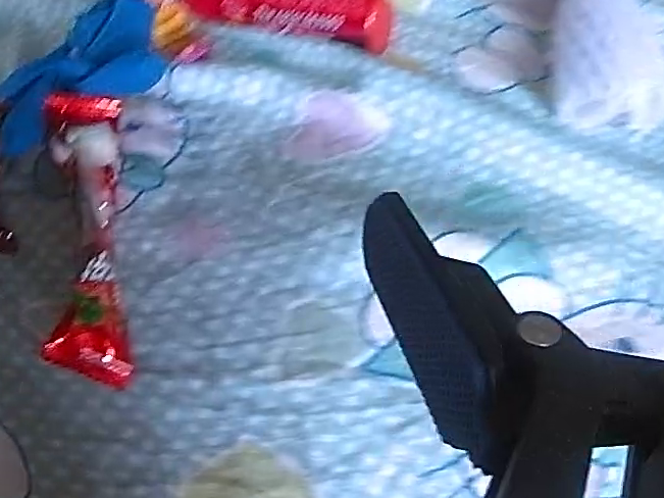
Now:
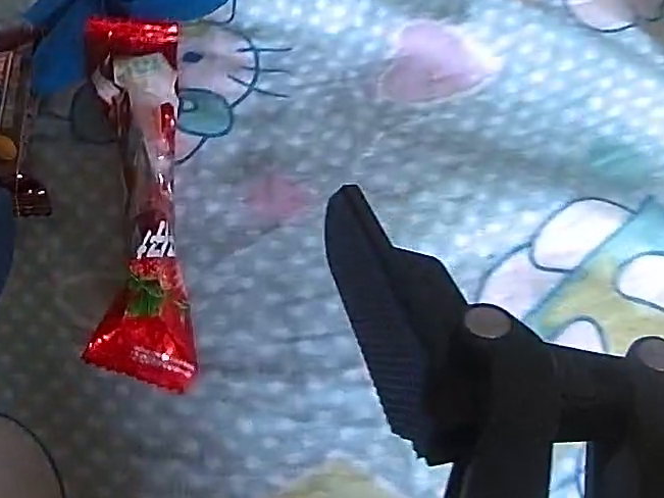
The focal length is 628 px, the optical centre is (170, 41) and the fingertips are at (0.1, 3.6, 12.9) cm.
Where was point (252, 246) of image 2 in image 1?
[178, 275]
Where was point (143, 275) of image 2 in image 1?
[86, 293]
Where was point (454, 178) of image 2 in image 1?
[344, 218]
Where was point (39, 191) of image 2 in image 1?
[7, 234]
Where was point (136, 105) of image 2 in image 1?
[84, 165]
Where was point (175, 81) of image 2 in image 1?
[117, 145]
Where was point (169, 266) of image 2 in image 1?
[108, 287]
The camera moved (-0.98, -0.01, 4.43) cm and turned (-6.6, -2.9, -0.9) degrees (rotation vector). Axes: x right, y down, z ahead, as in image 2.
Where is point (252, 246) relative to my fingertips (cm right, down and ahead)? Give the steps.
In image 1: (178, 275)
Lens distortion: too large to triangulate
Depth ~ 15.7 cm
Right of the camera ~ 2.1 cm
Down from the camera ~ 5.4 cm
Offset = (right, down, depth) - fingertips = (2.1, 5.4, 15.7) - (0.1, 3.6, 12.9) = (2.0, 1.8, 2.8) cm
Would closing now pinch that exact spot? no
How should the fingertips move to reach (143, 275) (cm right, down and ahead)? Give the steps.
In image 1: (86, 293)
Lens distortion: too large to triangulate
Depth ~ 13.3 cm
Right of the camera ~ -0.6 cm
Down from the camera ~ 5.2 cm
Offset = (right, down, depth) - fingertips = (-0.6, 5.2, 13.3) - (0.1, 3.6, 12.9) = (-0.7, 1.6, 0.4) cm
Would closing now pinch that exact spot? maybe
